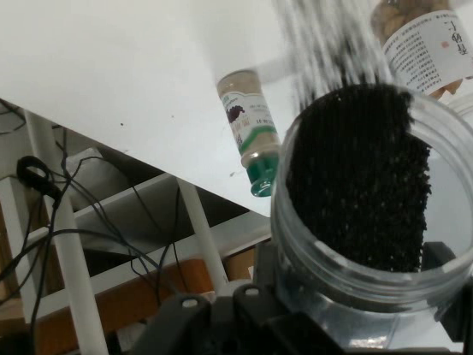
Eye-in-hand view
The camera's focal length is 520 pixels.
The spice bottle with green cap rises 10.1 centimetres from the tabletop.
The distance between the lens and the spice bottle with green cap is 42.2 centimetres.
